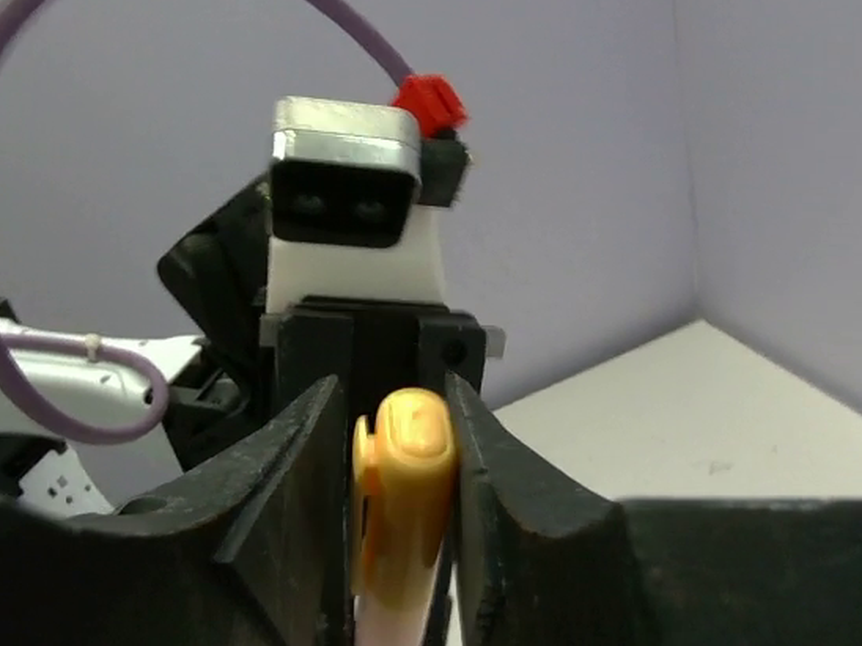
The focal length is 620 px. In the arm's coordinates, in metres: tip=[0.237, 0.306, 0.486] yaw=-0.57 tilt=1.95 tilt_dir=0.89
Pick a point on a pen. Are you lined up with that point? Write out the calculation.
Pen: pixel (408, 461)
Going straight down, the gripper lands: below the picture
Offset right in the picture ≈ 0.009 m
Offset up in the picture ≈ -0.040 m, ignoring height (the point only appears above the landing spot because of the viewpoint)
Picture right, in the arm's axes = (cos(yaw), sin(yaw)) = (cos(-0.57), sin(-0.57)) = (0.842, -0.540)
Picture up, in the arm's axes = (-sin(yaw), cos(yaw)) = (0.540, 0.842)
Move = offset right × picture right + offset up × picture up = 0.009 × (0.842, -0.540) + (-0.040) × (0.540, 0.842) = (-0.014, -0.039) m
Target = tip + move = (0.237, 0.306) + (-0.014, -0.039) = (0.223, 0.267) m
Distance to move = √((-0.014)² + (-0.039)²) = 0.041 m
Lined up (within 0.02 m)? 0.041 ≥ 0.02, so no
